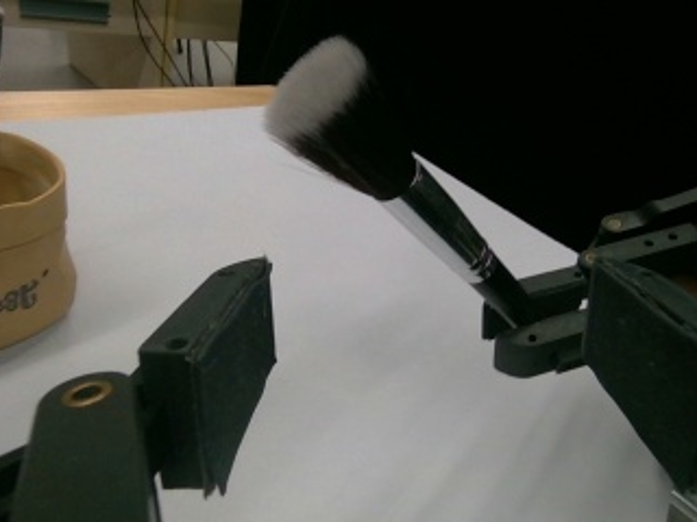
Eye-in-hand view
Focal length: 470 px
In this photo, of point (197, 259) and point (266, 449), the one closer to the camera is point (266, 449).
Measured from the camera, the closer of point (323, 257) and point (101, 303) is point (101, 303).
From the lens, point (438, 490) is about 226 mm away.
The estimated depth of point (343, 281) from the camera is 334 mm.
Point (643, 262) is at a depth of 171 mm.
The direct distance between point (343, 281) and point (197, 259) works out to 97 mm.
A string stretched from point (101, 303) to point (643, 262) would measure 262 mm.
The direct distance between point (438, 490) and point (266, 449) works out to 85 mm.
